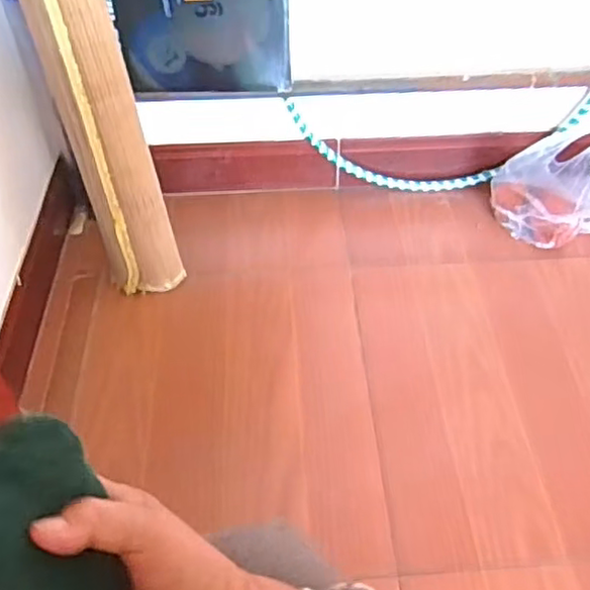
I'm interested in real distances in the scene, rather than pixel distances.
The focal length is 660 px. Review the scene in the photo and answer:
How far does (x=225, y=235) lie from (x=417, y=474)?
657mm

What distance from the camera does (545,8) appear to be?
1326 mm

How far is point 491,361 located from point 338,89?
59.7cm

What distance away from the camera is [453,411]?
3.691 ft

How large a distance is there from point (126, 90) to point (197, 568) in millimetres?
898

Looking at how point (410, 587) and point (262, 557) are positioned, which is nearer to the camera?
point (262, 557)

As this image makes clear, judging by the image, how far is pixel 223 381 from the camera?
45.73 inches

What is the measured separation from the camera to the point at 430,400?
1137mm

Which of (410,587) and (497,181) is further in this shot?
(497,181)

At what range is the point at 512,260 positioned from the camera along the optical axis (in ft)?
4.787

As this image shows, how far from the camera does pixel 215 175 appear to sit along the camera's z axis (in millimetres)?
1471

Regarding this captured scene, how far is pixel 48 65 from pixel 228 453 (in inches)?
26.15

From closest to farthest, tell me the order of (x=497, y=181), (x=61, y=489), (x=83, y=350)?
(x=61, y=489), (x=83, y=350), (x=497, y=181)

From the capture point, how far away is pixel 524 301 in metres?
1.357

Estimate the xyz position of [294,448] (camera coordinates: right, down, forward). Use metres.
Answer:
(0.001, 0.246, 1.066)

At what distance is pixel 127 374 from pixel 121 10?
1.991ft

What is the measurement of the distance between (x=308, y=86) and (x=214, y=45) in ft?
0.687

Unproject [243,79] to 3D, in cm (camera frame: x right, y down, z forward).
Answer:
(-9.0, -39.2, 120.9)

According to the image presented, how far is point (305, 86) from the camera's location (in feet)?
4.196

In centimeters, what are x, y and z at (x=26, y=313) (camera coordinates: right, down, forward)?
(-48.7, 3.4, 123.3)

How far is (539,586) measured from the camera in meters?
0.922

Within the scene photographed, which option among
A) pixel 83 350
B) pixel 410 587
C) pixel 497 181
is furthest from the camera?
pixel 497 181
